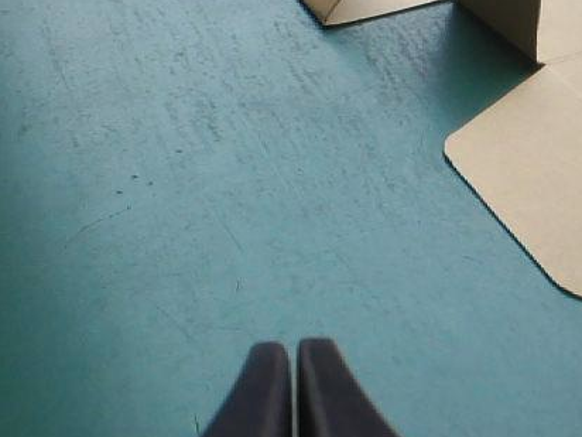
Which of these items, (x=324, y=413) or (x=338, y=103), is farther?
(x=338, y=103)

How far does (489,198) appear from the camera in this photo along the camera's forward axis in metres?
0.372

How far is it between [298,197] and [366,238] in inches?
1.75

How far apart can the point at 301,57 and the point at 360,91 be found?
5.1 cm

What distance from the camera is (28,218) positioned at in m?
0.360

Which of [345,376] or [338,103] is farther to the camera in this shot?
[338,103]

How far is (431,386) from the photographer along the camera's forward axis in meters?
0.299

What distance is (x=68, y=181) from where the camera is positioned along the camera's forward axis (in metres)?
0.378

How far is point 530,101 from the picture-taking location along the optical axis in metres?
0.428

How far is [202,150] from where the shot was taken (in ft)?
1.296

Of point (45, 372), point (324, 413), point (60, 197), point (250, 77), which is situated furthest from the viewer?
point (250, 77)

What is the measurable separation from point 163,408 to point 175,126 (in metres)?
0.178

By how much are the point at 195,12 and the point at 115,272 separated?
232 millimetres

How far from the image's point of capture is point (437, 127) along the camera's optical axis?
0.410 m

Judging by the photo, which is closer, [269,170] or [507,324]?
[507,324]

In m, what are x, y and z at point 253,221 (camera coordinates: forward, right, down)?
(0.360, -0.019, 0.001)

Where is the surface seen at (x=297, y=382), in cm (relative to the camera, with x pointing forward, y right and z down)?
(10.2, 0.1, 2.4)

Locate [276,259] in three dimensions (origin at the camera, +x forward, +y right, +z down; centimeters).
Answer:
(34.3, -0.7, 2.0)

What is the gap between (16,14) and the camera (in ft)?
1.597

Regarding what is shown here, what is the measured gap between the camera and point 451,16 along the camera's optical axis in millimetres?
490

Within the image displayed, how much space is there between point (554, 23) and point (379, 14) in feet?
0.393

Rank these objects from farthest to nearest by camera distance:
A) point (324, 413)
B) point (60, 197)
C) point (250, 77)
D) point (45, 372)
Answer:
point (250, 77)
point (60, 197)
point (45, 372)
point (324, 413)

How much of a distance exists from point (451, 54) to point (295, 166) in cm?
14.8
